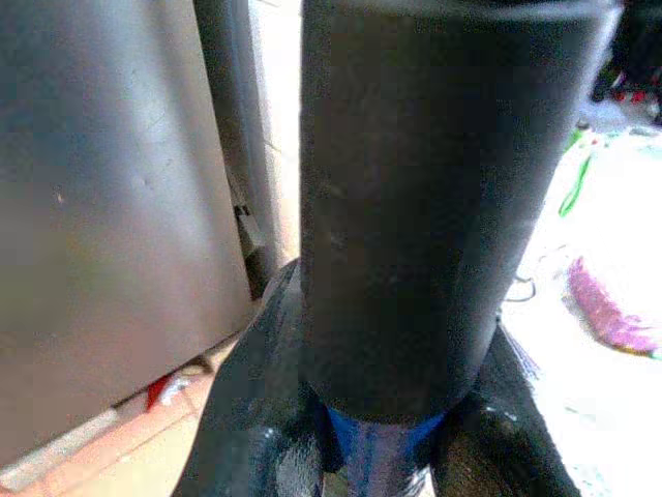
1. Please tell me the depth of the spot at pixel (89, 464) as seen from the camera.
Approximately 32.6 in
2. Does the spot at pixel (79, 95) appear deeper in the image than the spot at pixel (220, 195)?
No
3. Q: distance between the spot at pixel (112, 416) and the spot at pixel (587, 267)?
Approximately 46.1 in
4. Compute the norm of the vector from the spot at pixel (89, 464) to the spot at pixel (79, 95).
Approximately 28.1 in
